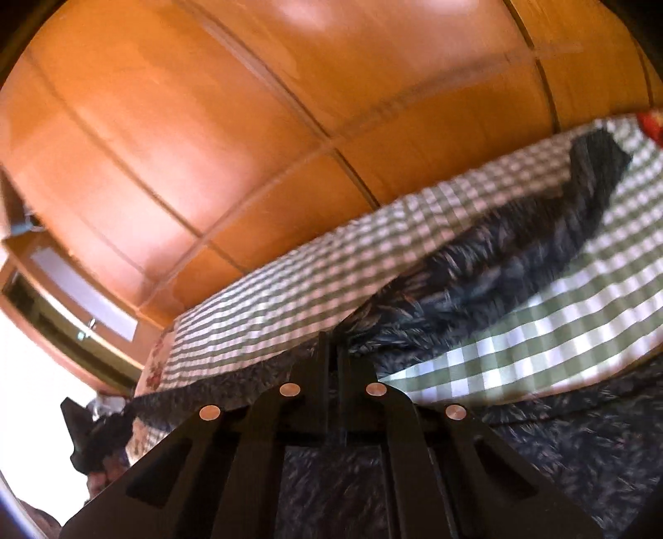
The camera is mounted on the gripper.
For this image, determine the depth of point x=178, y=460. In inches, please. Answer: around 1.8 inches
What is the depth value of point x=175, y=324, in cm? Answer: around 75.6 centimeters
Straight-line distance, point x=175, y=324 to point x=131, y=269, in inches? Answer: around 9.8 inches
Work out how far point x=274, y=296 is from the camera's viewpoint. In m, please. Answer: around 0.458 meters
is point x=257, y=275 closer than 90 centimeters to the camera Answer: yes
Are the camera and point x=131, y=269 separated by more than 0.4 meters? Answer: yes
